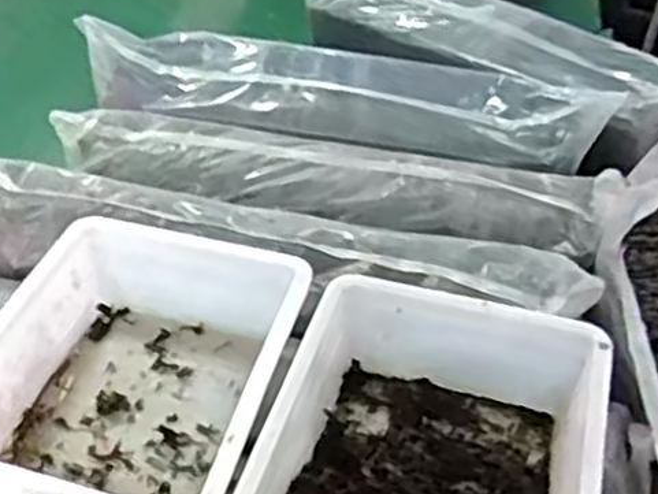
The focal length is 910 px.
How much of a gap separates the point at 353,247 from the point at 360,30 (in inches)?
27.76

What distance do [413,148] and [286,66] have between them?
0.24 meters

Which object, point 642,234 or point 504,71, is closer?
point 642,234

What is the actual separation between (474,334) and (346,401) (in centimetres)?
14.6

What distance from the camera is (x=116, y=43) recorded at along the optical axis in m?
1.39

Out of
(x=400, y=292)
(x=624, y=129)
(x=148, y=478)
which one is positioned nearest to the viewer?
(x=148, y=478)

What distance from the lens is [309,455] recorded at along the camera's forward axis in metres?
0.87

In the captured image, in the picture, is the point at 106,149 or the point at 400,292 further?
the point at 106,149

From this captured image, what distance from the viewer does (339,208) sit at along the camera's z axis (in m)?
1.19

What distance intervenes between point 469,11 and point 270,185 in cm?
54.0

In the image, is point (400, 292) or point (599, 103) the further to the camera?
point (599, 103)

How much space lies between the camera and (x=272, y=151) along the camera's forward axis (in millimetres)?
1283

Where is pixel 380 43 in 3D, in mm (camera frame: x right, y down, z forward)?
(86, -358, 1647)

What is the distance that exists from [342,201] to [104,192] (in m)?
0.31

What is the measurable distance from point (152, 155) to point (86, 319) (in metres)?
0.35

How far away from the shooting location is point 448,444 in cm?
89.0

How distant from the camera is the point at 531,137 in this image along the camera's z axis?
130.2 centimetres

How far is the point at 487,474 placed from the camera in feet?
2.78

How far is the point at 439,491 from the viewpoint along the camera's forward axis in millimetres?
823

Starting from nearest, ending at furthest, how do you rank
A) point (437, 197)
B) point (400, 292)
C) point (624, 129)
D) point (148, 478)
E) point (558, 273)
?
point (148, 478)
point (400, 292)
point (558, 273)
point (437, 197)
point (624, 129)

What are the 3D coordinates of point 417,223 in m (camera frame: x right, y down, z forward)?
(0.111, -0.029, 1.196)

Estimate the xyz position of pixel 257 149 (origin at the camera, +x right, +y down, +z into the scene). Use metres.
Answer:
(-0.103, -0.135, 1.281)

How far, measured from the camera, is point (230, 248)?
0.98 m
